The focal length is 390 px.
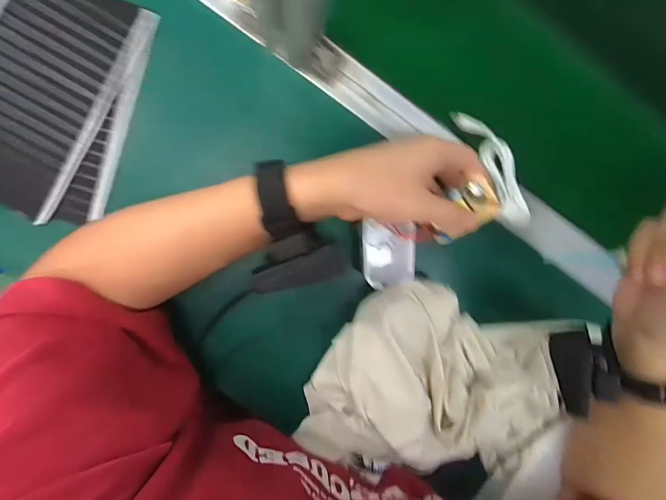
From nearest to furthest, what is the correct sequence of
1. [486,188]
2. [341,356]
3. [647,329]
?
[647,329] < [486,188] < [341,356]

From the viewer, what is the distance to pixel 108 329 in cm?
25.9

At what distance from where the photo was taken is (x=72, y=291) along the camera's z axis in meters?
0.258

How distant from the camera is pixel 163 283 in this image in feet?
0.956

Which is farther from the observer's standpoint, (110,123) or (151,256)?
(110,123)

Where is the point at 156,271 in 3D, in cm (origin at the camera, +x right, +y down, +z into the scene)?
(-12.9, 1.5, 28.6)

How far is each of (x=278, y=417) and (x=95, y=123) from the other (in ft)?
1.028

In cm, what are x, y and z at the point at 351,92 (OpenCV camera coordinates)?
(1.8, -14.9, 36.9)

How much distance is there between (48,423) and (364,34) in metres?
0.463

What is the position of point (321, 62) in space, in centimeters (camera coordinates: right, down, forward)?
(-1.0, -16.8, 35.0)

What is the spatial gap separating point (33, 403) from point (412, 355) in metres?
0.274

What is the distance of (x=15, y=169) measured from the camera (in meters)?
0.357

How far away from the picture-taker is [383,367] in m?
0.339

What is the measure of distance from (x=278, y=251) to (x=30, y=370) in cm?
15.7

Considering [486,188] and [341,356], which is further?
[341,356]

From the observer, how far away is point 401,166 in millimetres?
286

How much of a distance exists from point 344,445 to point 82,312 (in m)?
0.261

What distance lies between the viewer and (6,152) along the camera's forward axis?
35.0 centimetres

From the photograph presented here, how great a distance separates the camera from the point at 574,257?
15.31 inches

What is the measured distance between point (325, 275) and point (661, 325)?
0.254 meters

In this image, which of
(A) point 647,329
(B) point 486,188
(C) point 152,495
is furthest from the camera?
(B) point 486,188

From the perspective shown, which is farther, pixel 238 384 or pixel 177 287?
pixel 238 384

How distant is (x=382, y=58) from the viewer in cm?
46.1
